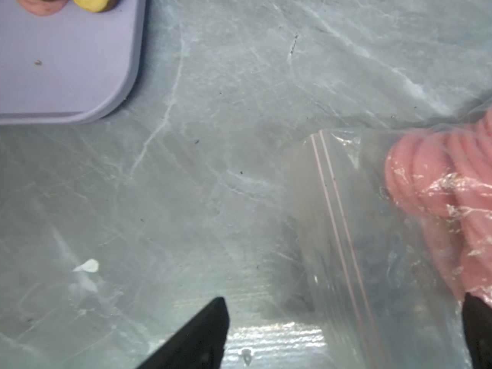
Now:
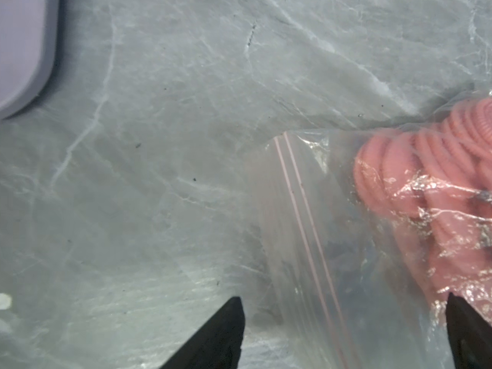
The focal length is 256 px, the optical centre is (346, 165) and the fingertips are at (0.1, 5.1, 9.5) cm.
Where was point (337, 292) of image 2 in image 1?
[364, 283]
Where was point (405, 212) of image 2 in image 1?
[434, 209]
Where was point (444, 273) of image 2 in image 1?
[473, 272]
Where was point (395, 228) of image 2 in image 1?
[423, 224]
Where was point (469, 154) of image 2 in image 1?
out of view
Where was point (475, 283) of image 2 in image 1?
out of view
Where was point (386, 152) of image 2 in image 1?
[417, 151]
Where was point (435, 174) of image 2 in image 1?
[466, 172]
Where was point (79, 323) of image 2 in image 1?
[146, 290]
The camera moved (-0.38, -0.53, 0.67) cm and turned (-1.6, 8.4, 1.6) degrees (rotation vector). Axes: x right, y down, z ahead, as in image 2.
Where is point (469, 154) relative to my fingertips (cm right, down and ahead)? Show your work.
In image 1: out of view, so can't triangulate
Depth by eye ≈ 12.8 cm
Right of the camera = (x - centre x) × depth / focal length = (469 - 346) × 12.8 / 256 = 6.2 cm
Down from the camera = (y - centre y) × depth / focal length = (154 - 165) × 12.8 / 256 = -0.6 cm
Offset = (right, down, depth) - fingertips = (6.2, -0.6, 12.8) - (0.1, 5.1, 9.5) = (6.1, -5.7, 3.3) cm
Would closing now pinch that exact spot? no
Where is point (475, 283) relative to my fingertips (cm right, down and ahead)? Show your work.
In image 1: out of view, so can't triangulate
Depth by eye ≈ 12.0 cm
Right of the camera ≈ 6.1 cm
Down from the camera ≈ 5.2 cm
Offset = (right, down, depth) - fingertips = (6.1, 5.2, 12.0) - (0.1, 5.1, 9.5) = (6.0, 0.1, 2.5) cm
Would closing now pinch that exact spot? no
